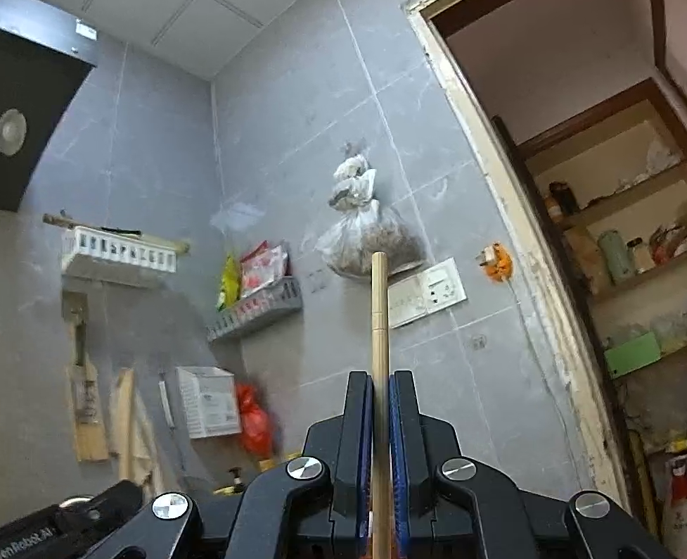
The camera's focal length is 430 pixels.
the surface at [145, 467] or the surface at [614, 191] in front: the surface at [145, 467]
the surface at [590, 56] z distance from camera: 170.1 centimeters
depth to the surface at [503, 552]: 5.5 centimeters
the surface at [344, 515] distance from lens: 7.2 centimeters
